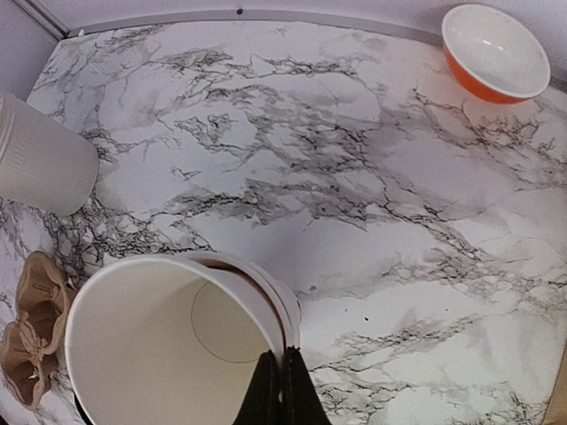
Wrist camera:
Find the distance between the surface at column 229, row 320 and the surface at column 63, row 350.

roughly 28.9 cm

I'm trying to figure out how much farther back the surface at column 63, row 350 is than the surface at column 229, row 320. Any idea?

roughly 12.1 cm

does the surface at column 454, row 243 sit closer to the lens than the surface at column 397, row 44 does
(Y/N)

Y

i need the depth for the surface at column 126, row 222

roughly 30.5 cm

Which is closer: the surface at column 506, row 135, the surface at column 82, row 123?

the surface at column 506, row 135

What's the spatial distance between the surface at column 126, row 222 and the surface at column 397, row 44?

roughly 35.6 cm

